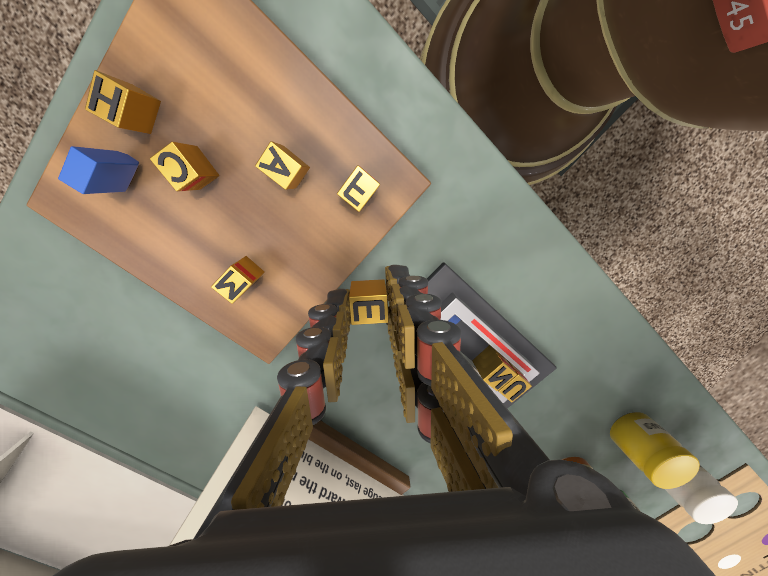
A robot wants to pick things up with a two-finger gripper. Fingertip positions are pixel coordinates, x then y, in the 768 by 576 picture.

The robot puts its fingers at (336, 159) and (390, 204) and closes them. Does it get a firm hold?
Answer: Yes

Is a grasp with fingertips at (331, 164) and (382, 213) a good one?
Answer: Yes

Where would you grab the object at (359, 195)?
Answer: [[336, 167], [381, 207]]

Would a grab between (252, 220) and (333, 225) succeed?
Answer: No

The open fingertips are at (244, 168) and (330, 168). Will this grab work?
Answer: Yes

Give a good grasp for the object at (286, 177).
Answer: [[257, 143], [316, 189]]

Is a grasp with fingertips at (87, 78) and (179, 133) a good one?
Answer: Yes

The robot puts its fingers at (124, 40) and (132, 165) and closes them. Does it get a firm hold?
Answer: No

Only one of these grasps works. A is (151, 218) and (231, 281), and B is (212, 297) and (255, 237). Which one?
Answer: B

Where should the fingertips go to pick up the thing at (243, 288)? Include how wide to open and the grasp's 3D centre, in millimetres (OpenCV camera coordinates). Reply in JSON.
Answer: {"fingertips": [[221, 256], [264, 294]], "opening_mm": 41, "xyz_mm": [-104, -9, 225]}

